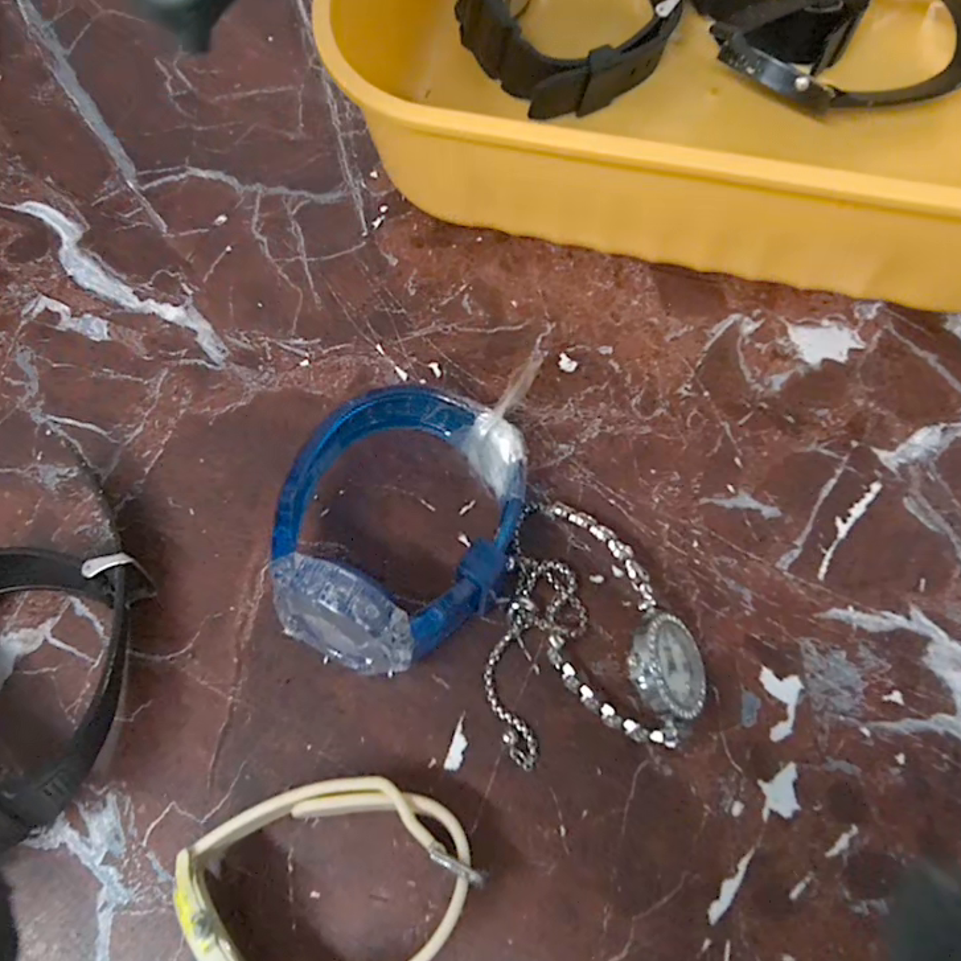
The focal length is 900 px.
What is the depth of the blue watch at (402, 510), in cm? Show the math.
Actual size ≈ 7.9 cm
Edge pixels: (350, 668), (442, 392)
Apparent size = √((442 - 350)² + (668 - 392)²) = 291 px
Depth = focal length · actual size / apparent size = 900 · 7.9 / 291 = 24.4 cm
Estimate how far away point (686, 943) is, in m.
0.216
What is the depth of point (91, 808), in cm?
24.8
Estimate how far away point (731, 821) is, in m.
0.225
